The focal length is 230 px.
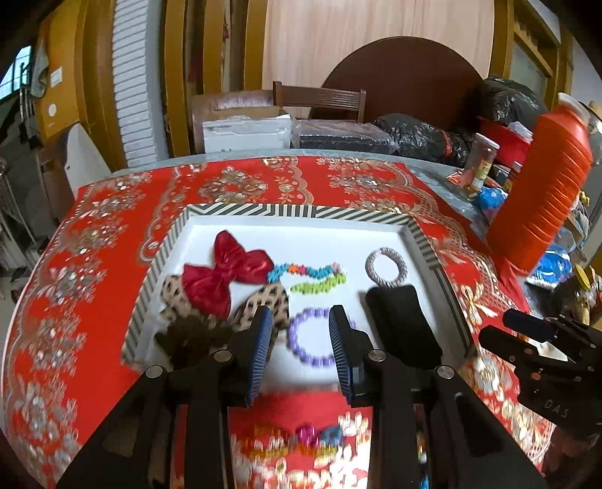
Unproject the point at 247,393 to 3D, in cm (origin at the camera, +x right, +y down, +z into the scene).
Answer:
(-1.7, 4.5, 6.3)

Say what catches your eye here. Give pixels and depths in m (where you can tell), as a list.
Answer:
- striped-rim white tray (244, 210): 0.305 m
- purple bead bracelet (312, 338)
- leopard-print bow (263, 300)
- red bow (226, 271): 0.229 m
- red gold-patterned tablecloth (113, 263): 0.252 m
- tall orange ribbed container (541, 188)

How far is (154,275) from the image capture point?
215 mm

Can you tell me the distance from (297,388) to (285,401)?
0.02 m

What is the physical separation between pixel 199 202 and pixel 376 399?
38.9 centimetres

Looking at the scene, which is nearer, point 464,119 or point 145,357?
point 145,357

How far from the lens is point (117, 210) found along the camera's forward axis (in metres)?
0.34

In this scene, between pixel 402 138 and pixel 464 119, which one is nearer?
pixel 402 138

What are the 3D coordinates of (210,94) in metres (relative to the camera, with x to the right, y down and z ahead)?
(-0.375, -0.652, 0.741)

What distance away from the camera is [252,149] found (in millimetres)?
556

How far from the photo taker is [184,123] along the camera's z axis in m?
0.83

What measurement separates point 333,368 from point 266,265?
131 mm

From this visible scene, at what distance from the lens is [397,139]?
71.2 centimetres

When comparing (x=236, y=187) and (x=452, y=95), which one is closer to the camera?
(x=236, y=187)

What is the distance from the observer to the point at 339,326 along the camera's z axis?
0.10m

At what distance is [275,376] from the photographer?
0.595ft

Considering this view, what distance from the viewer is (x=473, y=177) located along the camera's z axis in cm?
44.0

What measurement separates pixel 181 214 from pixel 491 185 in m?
0.96
